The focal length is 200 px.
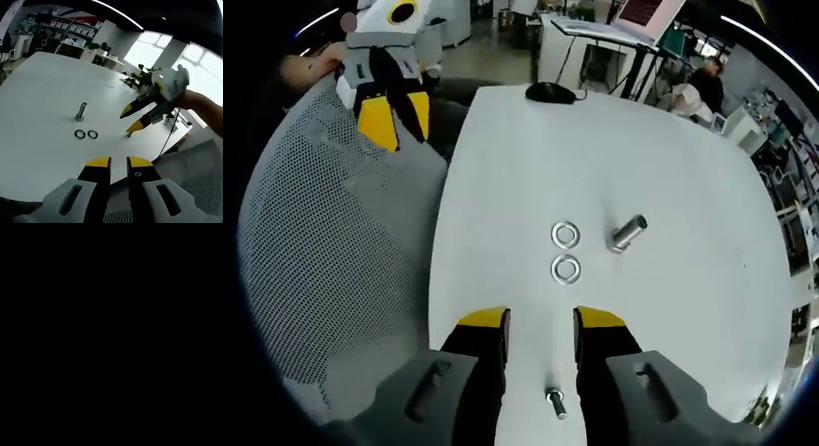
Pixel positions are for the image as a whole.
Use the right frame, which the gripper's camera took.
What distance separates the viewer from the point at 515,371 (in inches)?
6.97

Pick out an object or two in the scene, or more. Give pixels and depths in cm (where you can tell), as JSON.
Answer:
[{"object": "black mouse", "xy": [551, 90], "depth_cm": 36.7}, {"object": "white table", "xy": [670, 148], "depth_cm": 36.2}, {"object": "small loose screw", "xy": [555, 402]}, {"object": "grey mesh chair", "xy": [326, 278]}, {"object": "steel threaded stud", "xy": [628, 234], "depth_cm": 20.5}]

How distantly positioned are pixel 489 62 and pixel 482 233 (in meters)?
3.099

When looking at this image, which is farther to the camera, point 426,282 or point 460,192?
point 460,192

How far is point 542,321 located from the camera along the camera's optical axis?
0.205 metres

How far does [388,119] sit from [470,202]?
17.1 cm

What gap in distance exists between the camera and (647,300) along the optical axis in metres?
0.219

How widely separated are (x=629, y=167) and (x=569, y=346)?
303 millimetres

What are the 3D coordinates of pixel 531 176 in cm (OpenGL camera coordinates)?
(-0.5, 6.8, -28.9)

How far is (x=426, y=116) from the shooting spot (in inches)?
5.36

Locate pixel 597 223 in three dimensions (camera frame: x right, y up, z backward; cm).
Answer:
(8.7, -0.1, -26.3)

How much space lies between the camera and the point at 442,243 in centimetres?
23.7

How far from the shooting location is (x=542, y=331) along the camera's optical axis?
200 mm

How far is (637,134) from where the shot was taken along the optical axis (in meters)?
0.366

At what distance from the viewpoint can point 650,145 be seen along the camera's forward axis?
35.5 centimetres

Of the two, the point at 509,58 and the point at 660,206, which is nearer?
the point at 660,206

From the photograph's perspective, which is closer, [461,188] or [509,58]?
[461,188]

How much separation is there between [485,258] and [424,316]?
0.120 metres
